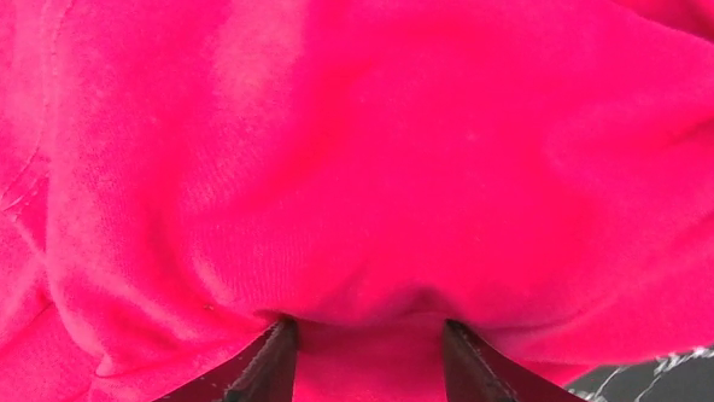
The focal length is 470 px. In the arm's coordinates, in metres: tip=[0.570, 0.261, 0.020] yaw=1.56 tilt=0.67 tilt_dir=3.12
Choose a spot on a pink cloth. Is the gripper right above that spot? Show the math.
Pink cloth: at (373, 157)
Spot straight below the gripper: (368, 329)
Offset right in the image ≈ 0.001 m
Offset up in the image ≈ 0.053 m
Image right, in the arm's axes = (cos(yaw), sin(yaw)) = (cos(1.56), sin(1.56)) = (0.011, 1.000)
Image up, in the arm's axes = (-sin(yaw), cos(yaw)) = (-1.000, 0.011)
Move = offset right · image right + offset up · image up = 0.001 · (0.011, 1.000) + 0.053 · (-1.000, 0.011) = (-0.053, 0.002) m
Target = tip + move = (0.570, 0.261) + (-0.053, 0.002) = (0.517, 0.263) m
Length of the move = √((-0.053)² + 0.002²) = 0.053 m
Lined up (within 0.02 m)? 0.053 ≥ 0.02, so no
